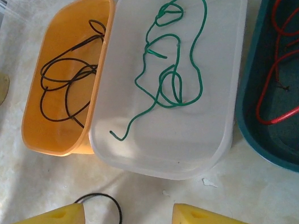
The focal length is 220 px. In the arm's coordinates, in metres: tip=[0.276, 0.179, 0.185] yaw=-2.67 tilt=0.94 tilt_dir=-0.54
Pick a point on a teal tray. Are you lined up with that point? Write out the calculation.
Teal tray: pixel (246, 122)
Going straight down, the gripper lands at: (225, 205)
Error right in the image ≈ 0.038 m
Error up in the image ≈ 0.065 m
Image right, in the arm's axes = (cos(yaw), sin(yaw)) = (cos(-2.67), sin(-2.67)) = (-0.891, -0.454)
Image up, in the arm's axes = (-sin(yaw), cos(yaw)) = (0.454, -0.891)
Move = error right * image right + error up * image up = 0.038 * (-0.891, -0.454) + 0.065 * (0.454, -0.891) = (-0.004, -0.075) m
Goal = tip + move = (0.276, 0.179) + (-0.004, -0.075) = (0.272, 0.104) m
Length of the move = sqrt((-0.004)^2 + (-0.075)^2) = 0.075 m
Lined up (within 0.02 m)? 0.075 >= 0.02, so no
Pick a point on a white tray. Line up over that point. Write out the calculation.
White tray: pixel (229, 134)
Going straight down, the gripper lands at: (225, 205)
Error right in the image ≈ 0.024 m
Error up in the image ≈ 0.056 m
Image right, in the arm's axes = (cos(yaw), sin(yaw)) = (cos(-2.67), sin(-2.67)) = (-0.891, -0.454)
Image up, in the arm's axes = (-sin(yaw), cos(yaw)) = (0.454, -0.891)
Move = error right * image right + error up * image up = 0.024 * (-0.891, -0.454) + 0.056 * (0.454, -0.891) = (0.004, -0.061) m
Goal = tip + move = (0.276, 0.179) + (0.004, -0.061) = (0.280, 0.118) m
Length of the move = sqrt(0.004^2 + (-0.061)^2) = 0.061 m
Lined up already (within 0.02 m)? 0.061 >= 0.02, so no
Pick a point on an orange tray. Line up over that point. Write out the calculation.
Orange tray: pixel (30, 128)
Going straight down, the gripper lands at: (225, 205)
Error right in the image ≈ -0.276 m
Error up in the image ≈ 0.119 m
Image right, in the arm's axes = (cos(yaw), sin(yaw)) = (cos(-2.67), sin(-2.67)) = (-0.891, -0.454)
Image up, in the arm's axes = (-sin(yaw), cos(yaw)) = (0.454, -0.891)
Move = error right * image right + error up * image up = -0.276 * (-0.891, -0.454) + 0.119 * (0.454, -0.891) = (0.300, 0.019) m
Goal = tip + move = (0.276, 0.179) + (0.300, 0.019) = (0.576, 0.198) m
Length of the move = sqrt(0.300^2 + 0.019^2) = 0.301 m
Lined up already (within 0.02 m)? 0.301 >= 0.02, so no
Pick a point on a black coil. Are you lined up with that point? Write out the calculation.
Black coil: pixel (59, 88)
Going straight down, the gripper lands at: (225, 205)
Error right in the image ≈ -0.258 m
Error up in the image ≈ 0.201 m
Image right, in the arm's axes = (cos(yaw), sin(yaw)) = (cos(-2.67), sin(-2.67)) = (-0.891, -0.454)
Image up, in the arm's axes = (-sin(yaw), cos(yaw)) = (0.454, -0.891)
Move = error right * image right + error up * image up = -0.258 * (-0.891, -0.454) + 0.201 * (0.454, -0.891) = (0.321, -0.062) m
Goal = tip + move = (0.276, 0.179) + (0.321, -0.062) = (0.597, 0.117) m
Length of the move = sqrt(0.321^2 + (-0.062)^2) = 0.327 m
Lined up (within 0.02 m)? 0.327 >= 0.02, so no
